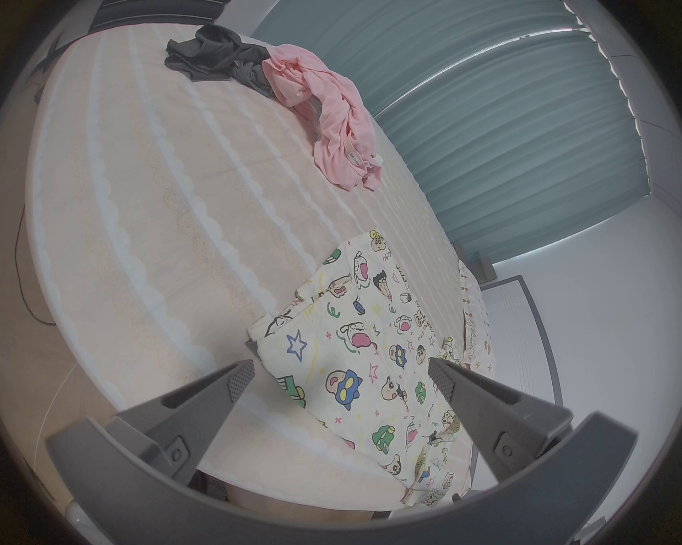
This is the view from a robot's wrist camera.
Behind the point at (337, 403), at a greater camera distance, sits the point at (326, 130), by 4.3 in.
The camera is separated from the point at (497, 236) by 51.8 in.
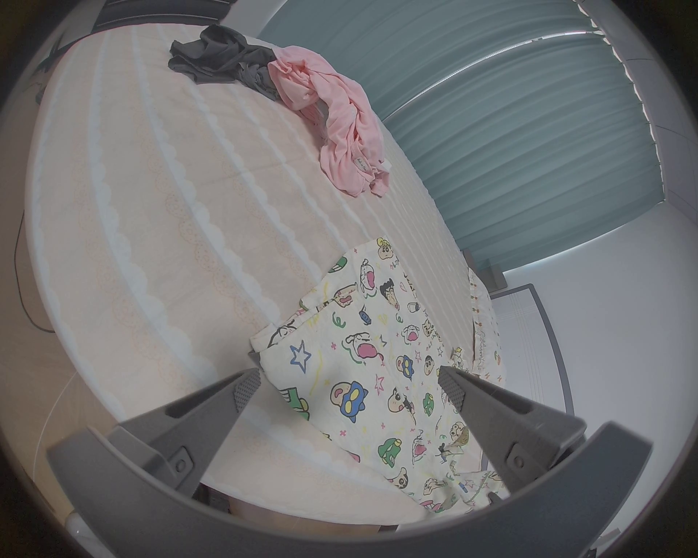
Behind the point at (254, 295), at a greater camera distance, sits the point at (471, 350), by 20.7 in.
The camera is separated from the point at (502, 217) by 48.0 in.
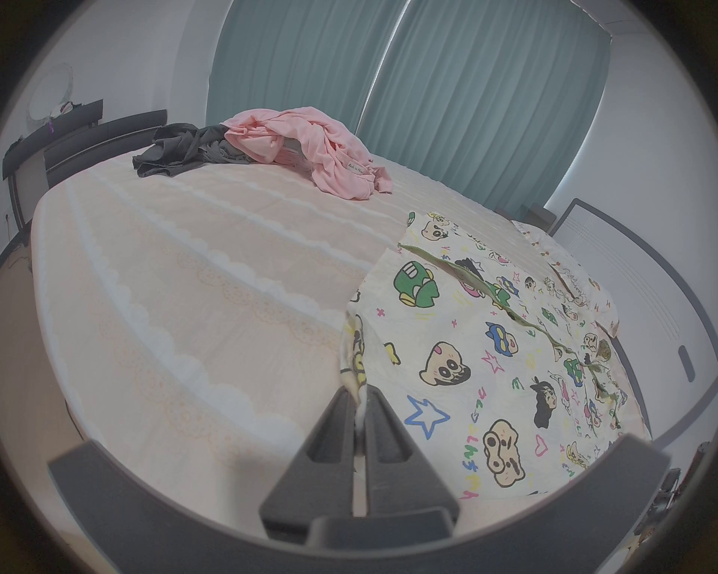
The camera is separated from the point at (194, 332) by 3.7 in.
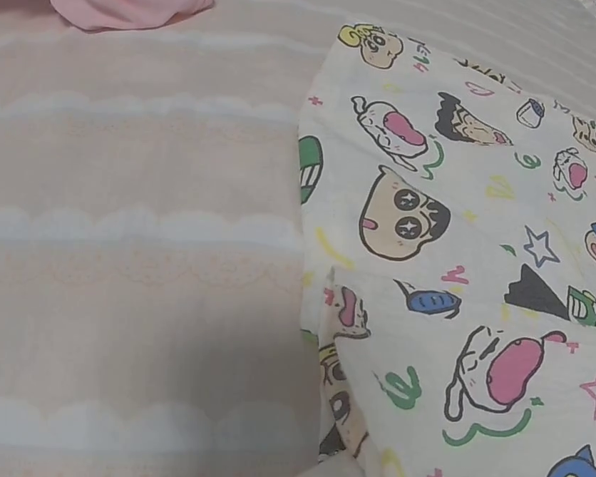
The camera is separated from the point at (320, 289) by 5.5 in.
